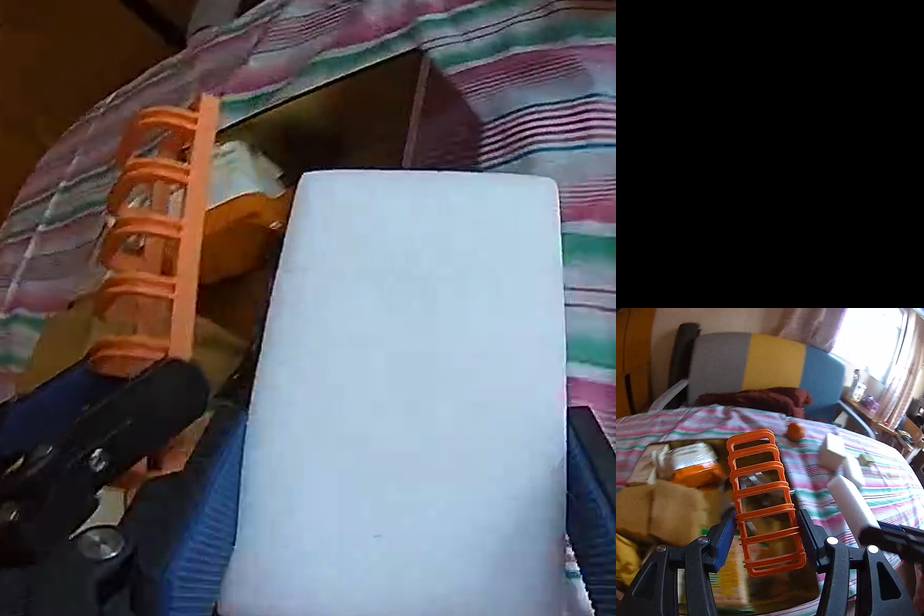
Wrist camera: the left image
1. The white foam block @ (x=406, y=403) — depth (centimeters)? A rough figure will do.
12
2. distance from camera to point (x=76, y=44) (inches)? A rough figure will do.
44
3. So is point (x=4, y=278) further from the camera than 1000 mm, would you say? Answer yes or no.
No.
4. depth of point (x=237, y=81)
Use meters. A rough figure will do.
0.50
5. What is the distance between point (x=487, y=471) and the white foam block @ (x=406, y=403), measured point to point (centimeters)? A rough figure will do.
2
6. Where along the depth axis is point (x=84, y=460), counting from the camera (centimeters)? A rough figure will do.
15
